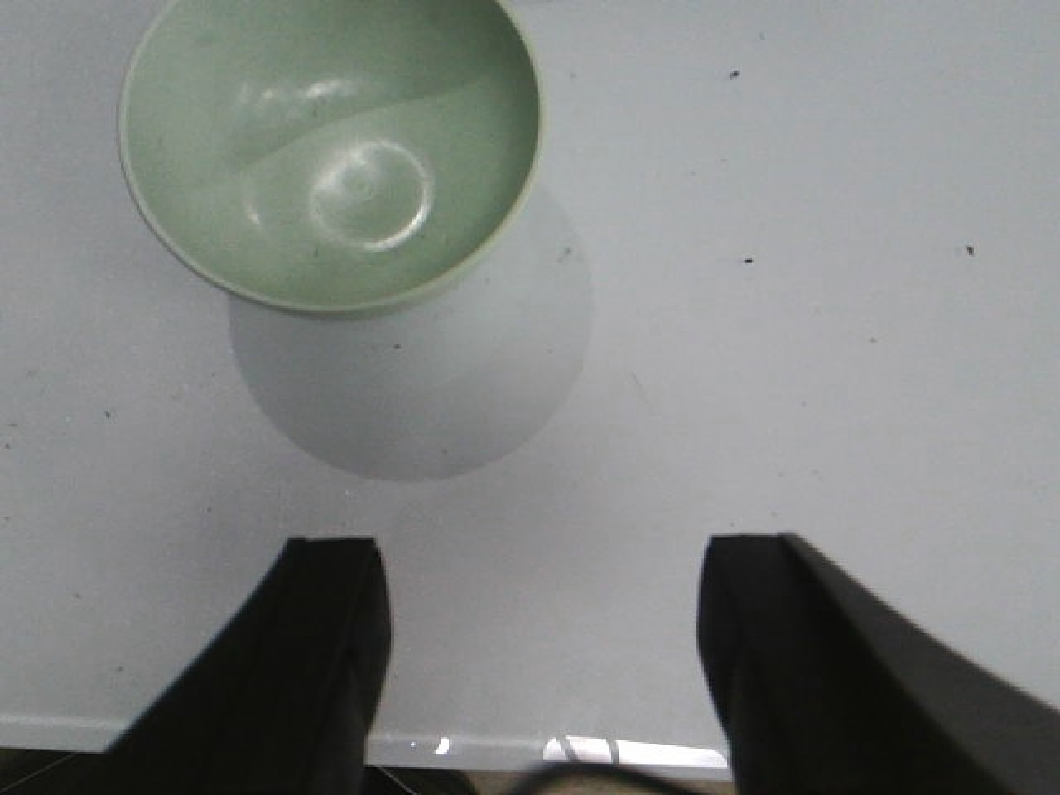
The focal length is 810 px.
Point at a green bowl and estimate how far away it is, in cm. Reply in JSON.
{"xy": [328, 153], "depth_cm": 32.7}
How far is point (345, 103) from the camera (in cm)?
33.2
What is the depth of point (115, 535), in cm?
28.7
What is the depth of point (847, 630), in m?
0.086
